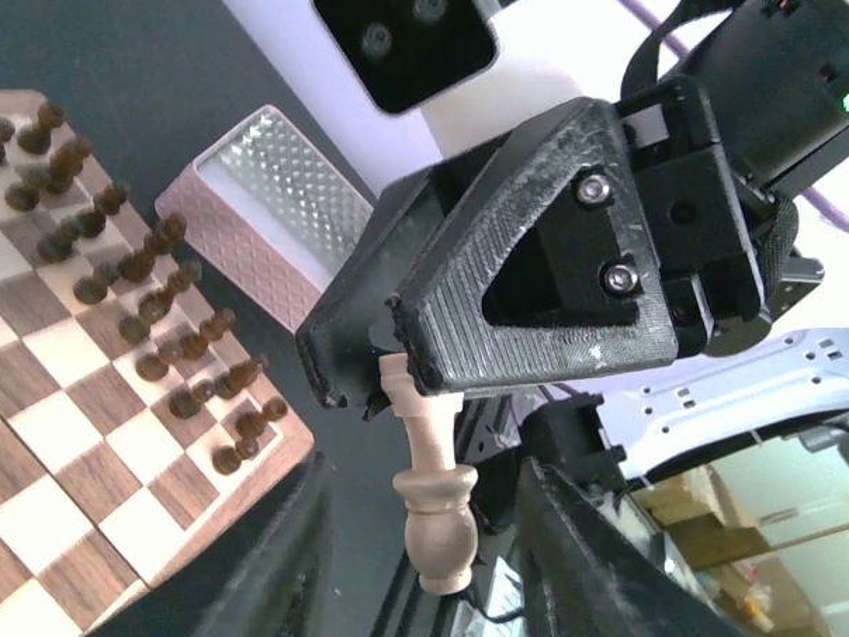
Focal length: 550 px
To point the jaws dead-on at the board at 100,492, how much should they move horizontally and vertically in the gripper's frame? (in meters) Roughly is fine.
0.15 m left; 0.12 m down.

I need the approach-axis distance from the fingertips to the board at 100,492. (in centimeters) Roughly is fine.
12 cm.

